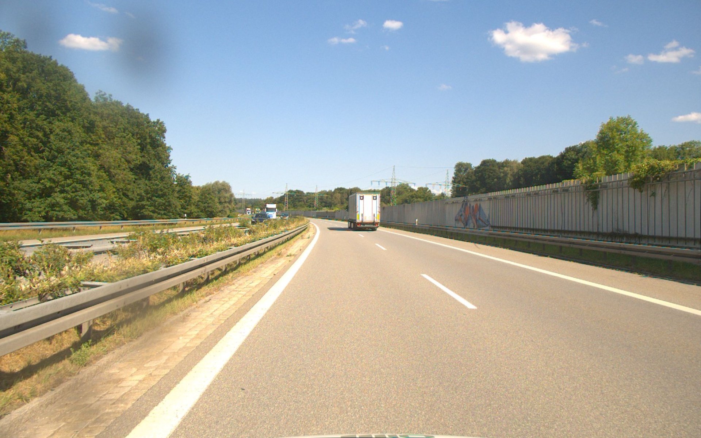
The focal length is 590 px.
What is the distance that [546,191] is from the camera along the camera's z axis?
3058 cm

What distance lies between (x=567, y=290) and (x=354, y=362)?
760 centimetres

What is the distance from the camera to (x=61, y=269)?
6842 millimetres

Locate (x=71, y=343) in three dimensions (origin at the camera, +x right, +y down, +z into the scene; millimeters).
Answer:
(-3069, 1313, 6346)

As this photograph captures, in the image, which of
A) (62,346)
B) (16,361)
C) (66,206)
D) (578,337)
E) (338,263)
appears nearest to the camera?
(16,361)

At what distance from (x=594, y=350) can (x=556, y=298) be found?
14.4 feet

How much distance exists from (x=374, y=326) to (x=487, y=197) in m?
35.7

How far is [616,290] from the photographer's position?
12.2 m

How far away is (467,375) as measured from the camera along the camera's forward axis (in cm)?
570

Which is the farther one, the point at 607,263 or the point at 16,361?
the point at 607,263

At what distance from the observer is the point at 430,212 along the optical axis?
211 ft

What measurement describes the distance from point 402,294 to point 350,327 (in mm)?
3758

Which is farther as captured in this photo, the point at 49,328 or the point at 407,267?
the point at 407,267

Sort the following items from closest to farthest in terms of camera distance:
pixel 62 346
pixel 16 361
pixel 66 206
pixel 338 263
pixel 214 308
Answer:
pixel 16 361
pixel 62 346
pixel 214 308
pixel 338 263
pixel 66 206

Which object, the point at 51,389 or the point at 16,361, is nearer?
the point at 51,389

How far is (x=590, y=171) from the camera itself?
2957 centimetres

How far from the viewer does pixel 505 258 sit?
21.4 m

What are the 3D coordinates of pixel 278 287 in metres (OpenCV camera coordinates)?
(-1.67, 1.47, 12.67)

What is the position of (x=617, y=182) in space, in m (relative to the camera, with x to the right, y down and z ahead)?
(10.26, -1.23, 23.17)

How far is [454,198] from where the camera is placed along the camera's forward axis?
175 feet

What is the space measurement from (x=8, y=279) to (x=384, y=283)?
29.9 ft

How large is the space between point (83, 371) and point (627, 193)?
21173mm

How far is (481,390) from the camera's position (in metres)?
5.25
